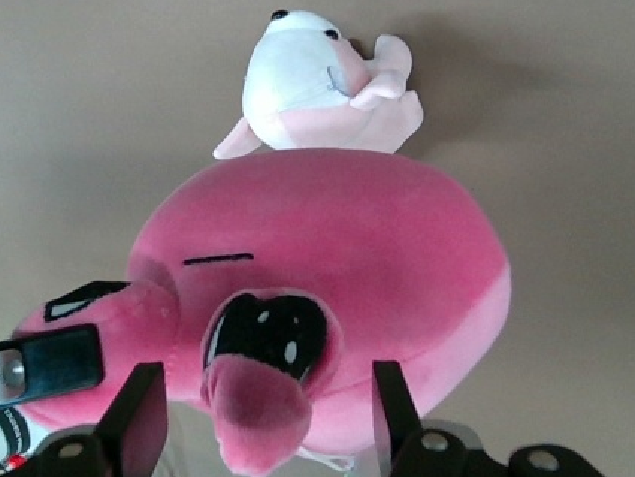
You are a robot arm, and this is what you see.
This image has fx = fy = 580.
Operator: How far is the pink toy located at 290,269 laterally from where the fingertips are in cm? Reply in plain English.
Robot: Laterally, the pink toy located at 290,269 lies away from the gripper tips by 0.6 cm right.
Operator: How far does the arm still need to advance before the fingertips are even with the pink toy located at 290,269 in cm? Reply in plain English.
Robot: The pink toy located at 290,269 lies ahead of the gripper tips, along the gripper axis, by 3.7 cm.
